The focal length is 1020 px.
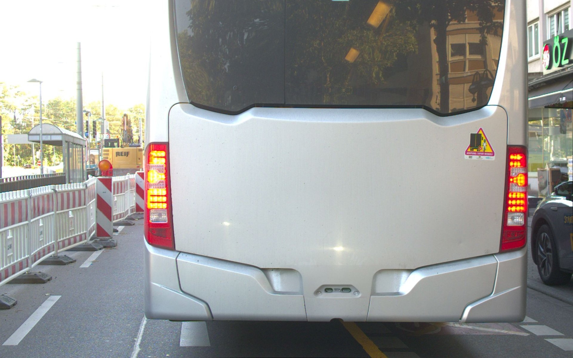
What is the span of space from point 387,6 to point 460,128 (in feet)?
2.95

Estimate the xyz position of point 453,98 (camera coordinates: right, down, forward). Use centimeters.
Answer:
(107, -48, 648)

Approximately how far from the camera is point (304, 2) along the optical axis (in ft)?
21.2

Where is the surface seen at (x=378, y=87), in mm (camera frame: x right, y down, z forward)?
(601, -557, 6525)

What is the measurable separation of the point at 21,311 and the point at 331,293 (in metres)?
4.67

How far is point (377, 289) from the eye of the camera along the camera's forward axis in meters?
6.47

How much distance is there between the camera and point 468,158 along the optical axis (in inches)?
254

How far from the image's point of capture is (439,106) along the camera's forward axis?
6503mm

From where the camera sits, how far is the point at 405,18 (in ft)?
21.2

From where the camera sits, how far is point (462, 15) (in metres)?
6.48

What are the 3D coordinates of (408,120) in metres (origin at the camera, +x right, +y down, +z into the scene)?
(0.78, -0.34, 6.43)

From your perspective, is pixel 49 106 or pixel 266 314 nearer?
pixel 266 314

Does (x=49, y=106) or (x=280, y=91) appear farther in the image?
(x=49, y=106)

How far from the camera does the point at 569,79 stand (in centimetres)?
2581

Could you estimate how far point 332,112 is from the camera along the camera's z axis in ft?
21.1

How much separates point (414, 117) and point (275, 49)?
0.97 meters

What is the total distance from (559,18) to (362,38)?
2921cm

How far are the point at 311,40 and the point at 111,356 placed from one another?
111 inches

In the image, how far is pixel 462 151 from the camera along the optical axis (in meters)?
6.48

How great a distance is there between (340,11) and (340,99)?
1.82 feet

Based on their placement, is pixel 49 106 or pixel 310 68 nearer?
pixel 310 68
